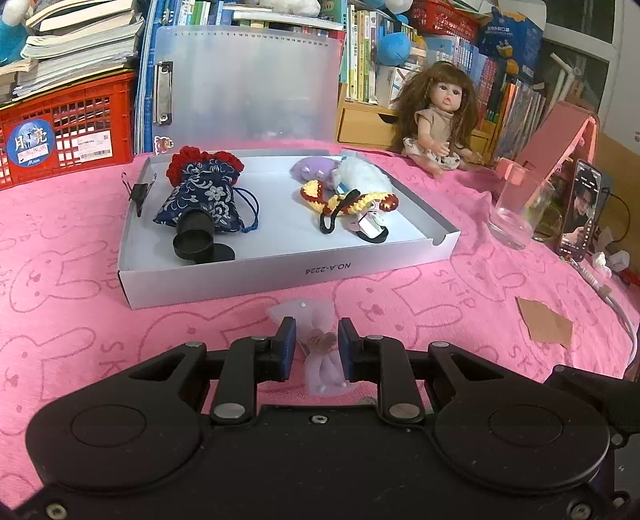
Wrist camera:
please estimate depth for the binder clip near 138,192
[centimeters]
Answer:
24.3cm
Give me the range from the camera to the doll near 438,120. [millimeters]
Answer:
520mm
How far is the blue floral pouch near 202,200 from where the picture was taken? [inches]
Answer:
10.1in
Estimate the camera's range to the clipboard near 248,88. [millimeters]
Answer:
418mm
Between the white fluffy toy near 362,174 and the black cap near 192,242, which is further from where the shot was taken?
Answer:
the white fluffy toy
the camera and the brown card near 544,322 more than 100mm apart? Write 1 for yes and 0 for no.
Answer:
1
